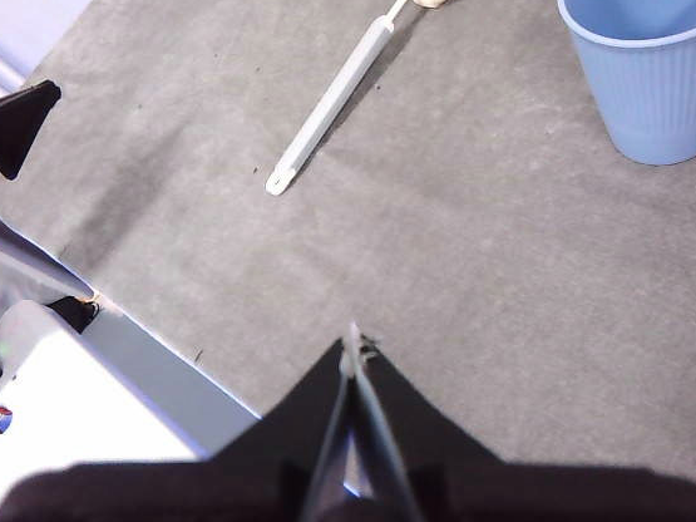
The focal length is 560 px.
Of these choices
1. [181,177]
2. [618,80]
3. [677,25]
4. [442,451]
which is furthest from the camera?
[181,177]

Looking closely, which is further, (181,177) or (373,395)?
(181,177)

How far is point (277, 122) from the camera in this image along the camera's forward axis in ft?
1.585

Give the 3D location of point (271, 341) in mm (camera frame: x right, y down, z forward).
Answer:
(-52, 55, 385)

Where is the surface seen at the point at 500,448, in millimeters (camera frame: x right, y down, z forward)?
(77, 95, 290)

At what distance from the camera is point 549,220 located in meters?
0.331

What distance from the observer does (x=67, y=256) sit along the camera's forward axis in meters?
0.533

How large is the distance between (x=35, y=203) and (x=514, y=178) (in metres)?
0.501

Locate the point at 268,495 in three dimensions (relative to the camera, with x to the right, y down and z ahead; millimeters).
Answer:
(-7, 22, 55)

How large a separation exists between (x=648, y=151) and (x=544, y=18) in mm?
153

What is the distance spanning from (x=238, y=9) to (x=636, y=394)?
0.527 m

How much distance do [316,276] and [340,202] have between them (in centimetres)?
5.9

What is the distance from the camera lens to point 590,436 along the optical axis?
0.898ft

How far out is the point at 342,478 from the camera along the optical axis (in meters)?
0.117

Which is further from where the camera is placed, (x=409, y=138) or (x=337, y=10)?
(x=337, y=10)

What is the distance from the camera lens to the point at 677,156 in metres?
0.301

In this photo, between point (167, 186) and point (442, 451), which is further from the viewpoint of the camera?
point (167, 186)

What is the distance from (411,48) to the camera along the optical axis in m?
0.448

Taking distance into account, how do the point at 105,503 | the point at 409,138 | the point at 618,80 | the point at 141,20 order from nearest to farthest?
the point at 105,503
the point at 618,80
the point at 409,138
the point at 141,20

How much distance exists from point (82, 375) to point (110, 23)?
476mm

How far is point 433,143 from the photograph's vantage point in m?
0.396

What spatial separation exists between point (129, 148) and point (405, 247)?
1.122ft

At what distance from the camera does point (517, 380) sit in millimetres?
300
